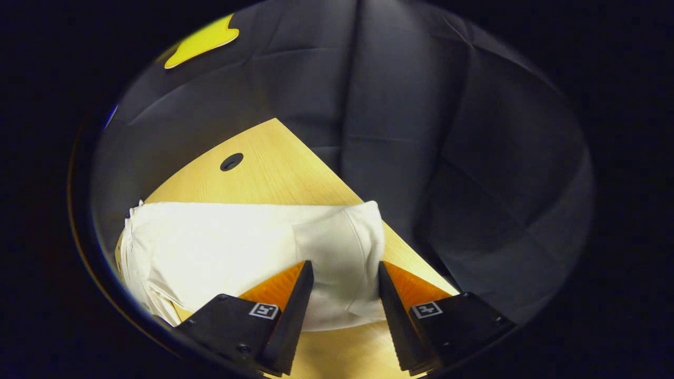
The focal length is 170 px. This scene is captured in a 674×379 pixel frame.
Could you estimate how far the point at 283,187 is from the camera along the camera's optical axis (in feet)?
0.71

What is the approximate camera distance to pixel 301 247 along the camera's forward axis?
0.503 ft

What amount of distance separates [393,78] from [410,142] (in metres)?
0.17

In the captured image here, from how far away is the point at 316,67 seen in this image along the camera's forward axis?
0.29m

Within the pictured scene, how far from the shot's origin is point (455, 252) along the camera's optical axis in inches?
15.31

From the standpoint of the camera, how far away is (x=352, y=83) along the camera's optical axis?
0.30m

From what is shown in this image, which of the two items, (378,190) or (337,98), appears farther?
(378,190)

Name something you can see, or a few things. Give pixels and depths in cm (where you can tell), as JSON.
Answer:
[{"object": "cuff", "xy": [342, 247]}, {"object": "bench", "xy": [279, 168], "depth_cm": 24.1}]

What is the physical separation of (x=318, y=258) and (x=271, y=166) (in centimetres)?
17.5

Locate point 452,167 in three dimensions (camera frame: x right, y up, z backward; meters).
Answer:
(0.271, 0.072, -0.331)

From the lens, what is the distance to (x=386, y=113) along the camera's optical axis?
0.32 meters

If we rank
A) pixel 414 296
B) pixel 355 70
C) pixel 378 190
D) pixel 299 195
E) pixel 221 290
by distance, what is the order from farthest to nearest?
pixel 378 190 > pixel 355 70 > pixel 299 195 > pixel 221 290 > pixel 414 296

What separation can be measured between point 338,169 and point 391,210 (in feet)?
0.73

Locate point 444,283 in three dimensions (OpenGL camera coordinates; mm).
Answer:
(121, -115, -137)

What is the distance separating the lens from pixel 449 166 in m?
0.34

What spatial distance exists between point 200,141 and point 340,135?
0.38m

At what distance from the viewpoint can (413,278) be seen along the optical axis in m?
0.10

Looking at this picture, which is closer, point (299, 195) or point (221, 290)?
point (221, 290)
